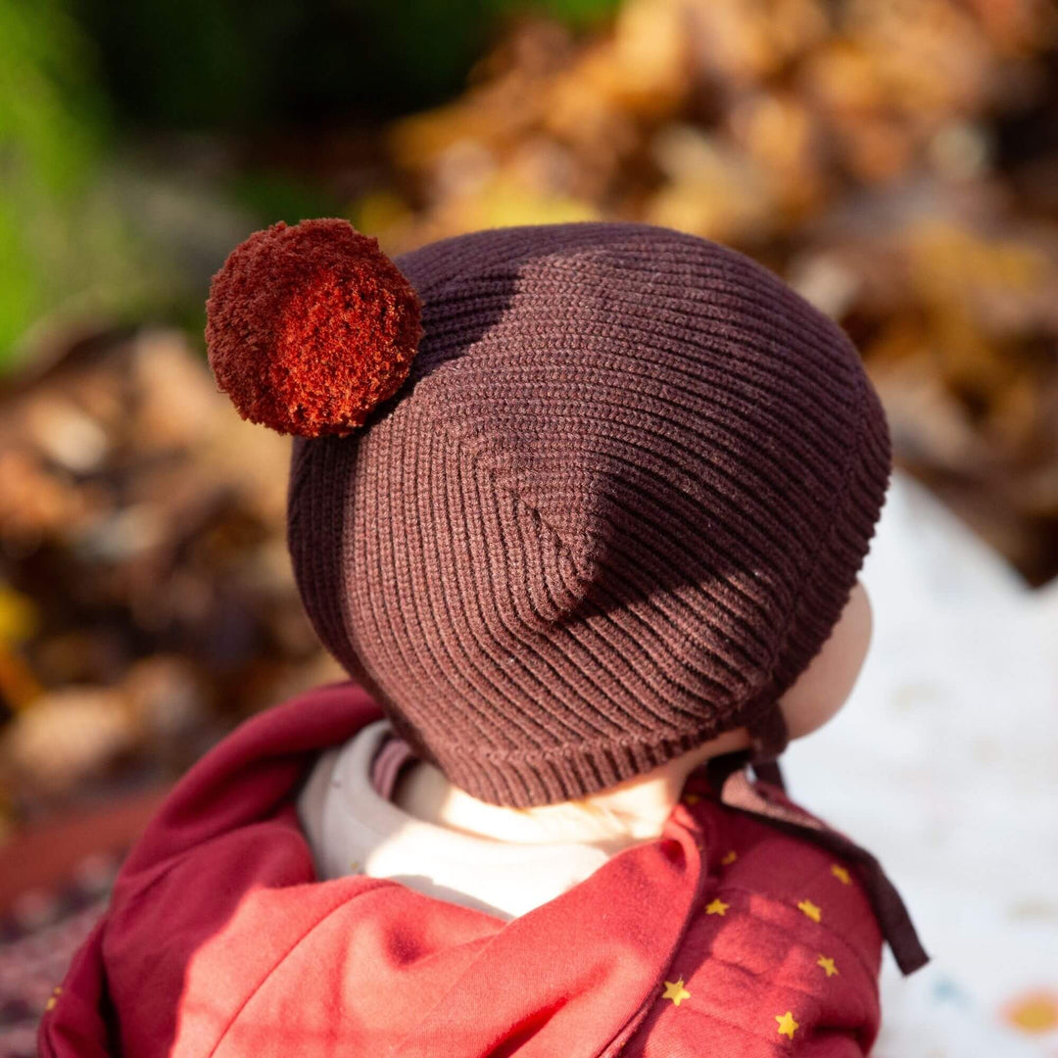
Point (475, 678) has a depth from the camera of 51.8 cm.
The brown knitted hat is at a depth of 49.2 cm.
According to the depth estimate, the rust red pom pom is 48.9 cm from the camera.
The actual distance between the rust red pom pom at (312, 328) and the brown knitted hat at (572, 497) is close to 8.1 cm.
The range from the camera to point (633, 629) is 51.3 cm.
